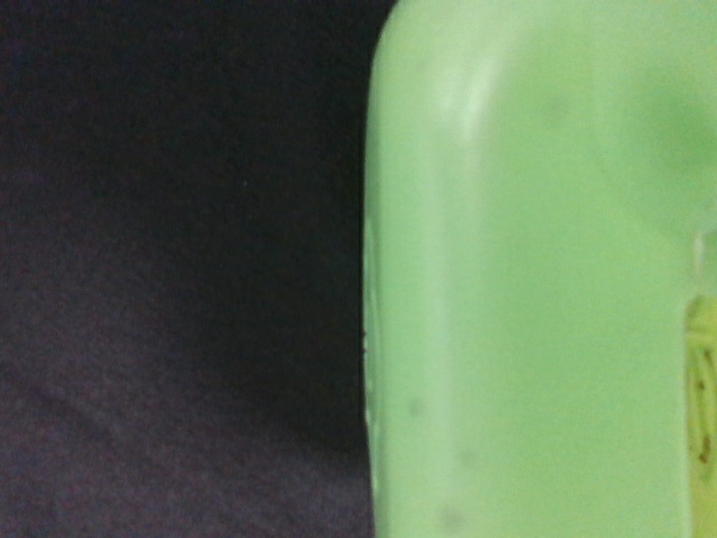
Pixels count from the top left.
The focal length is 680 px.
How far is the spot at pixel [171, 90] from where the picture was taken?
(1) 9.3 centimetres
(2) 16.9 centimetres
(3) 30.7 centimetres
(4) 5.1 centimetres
(2) 16.9 centimetres
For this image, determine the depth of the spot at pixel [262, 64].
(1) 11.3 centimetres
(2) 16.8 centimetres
(2) 16.8 centimetres
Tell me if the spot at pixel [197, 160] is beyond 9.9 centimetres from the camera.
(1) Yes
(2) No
(1) Yes
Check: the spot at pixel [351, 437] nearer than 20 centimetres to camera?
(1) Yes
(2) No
(1) Yes
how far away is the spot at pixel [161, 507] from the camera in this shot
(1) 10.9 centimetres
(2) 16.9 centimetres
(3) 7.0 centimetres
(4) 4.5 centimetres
(2) 16.9 centimetres
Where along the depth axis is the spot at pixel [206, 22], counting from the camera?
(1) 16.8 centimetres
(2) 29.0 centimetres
(1) 16.8 centimetres
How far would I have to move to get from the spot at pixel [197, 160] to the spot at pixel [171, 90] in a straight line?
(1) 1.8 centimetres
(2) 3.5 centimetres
(1) 1.8 centimetres
